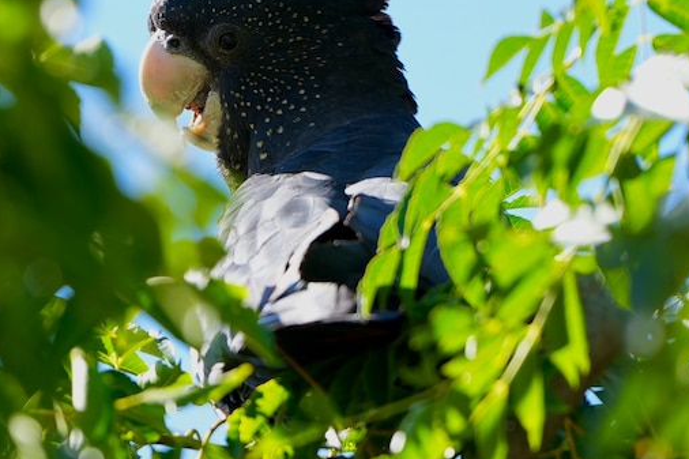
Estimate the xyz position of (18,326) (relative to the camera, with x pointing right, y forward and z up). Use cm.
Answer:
(-21, 211, -6)

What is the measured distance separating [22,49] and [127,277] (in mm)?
221

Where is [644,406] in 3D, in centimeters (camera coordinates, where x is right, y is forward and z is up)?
(28, 306, -16)

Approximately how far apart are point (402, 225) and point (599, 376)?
383mm

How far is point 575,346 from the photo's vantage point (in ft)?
9.92

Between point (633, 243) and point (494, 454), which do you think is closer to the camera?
point (633, 243)

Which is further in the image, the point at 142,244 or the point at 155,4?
the point at 155,4

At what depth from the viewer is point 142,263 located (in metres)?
2.19

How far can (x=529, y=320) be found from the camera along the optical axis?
409 centimetres

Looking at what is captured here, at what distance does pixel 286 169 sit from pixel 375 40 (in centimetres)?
162

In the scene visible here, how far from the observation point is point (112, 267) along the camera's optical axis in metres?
2.19

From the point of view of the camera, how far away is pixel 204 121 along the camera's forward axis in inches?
344

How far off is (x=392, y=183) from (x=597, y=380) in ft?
6.70

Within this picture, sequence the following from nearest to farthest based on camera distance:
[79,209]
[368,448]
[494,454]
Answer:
[79,209] < [494,454] < [368,448]

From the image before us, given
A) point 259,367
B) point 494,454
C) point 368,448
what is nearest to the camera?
point 494,454

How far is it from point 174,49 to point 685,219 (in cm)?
640

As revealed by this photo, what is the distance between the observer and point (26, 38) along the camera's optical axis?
6.72 ft

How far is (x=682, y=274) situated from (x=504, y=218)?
2.98 meters

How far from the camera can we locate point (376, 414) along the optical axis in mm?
3731

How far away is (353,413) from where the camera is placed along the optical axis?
4483 millimetres

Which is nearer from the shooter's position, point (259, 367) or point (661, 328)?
point (661, 328)

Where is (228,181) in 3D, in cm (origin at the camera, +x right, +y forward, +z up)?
(-31, 886, 13)

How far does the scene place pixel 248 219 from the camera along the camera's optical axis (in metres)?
6.00
